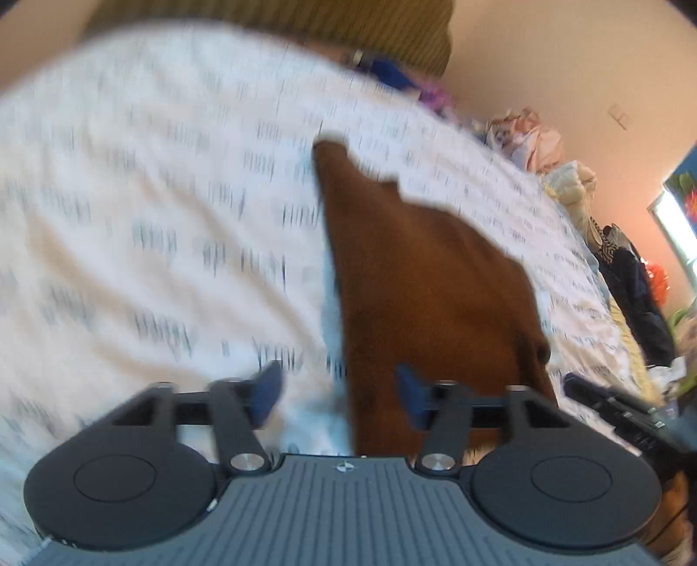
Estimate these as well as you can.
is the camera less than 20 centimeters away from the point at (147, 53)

No

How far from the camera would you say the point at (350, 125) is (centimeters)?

42.1 centimeters.

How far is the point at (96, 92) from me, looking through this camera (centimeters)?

21.0 centimeters.

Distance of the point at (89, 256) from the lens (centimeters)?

I'd estimate 14.7 centimeters.

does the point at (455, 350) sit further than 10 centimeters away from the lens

Yes

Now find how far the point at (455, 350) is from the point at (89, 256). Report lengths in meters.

It comes to 0.243 meters.

